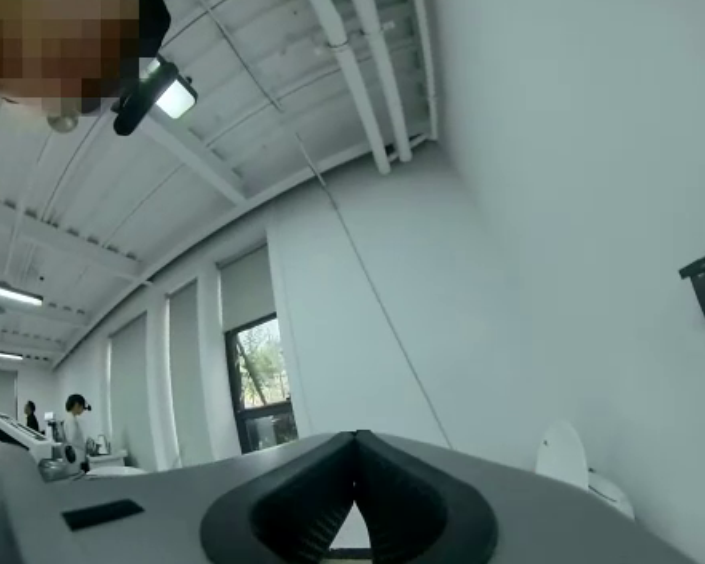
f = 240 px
depth of point x=290, y=286:
1.73 m
nearer to lens (point x=509, y=460 / point x=242, y=387):
Point x=509, y=460
distance point x=242, y=387 to point x=274, y=95:
2.30 m
depth to point x=266, y=122:
1.54 m
sensor-to-point x=274, y=95 distance:
1.38 m
Euclidean point x=266, y=122–point x=470, y=452:
2.43 m
point x=470, y=452 depth from viewpoint:
1.00 m
